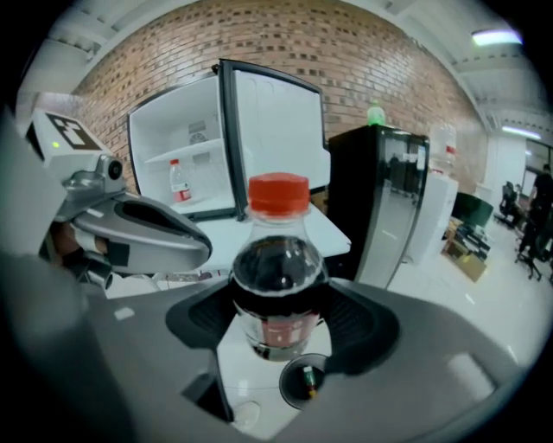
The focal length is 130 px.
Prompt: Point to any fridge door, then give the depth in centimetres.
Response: <276, 139>, 37.2 centimeters

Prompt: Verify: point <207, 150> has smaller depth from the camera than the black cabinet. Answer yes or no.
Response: No

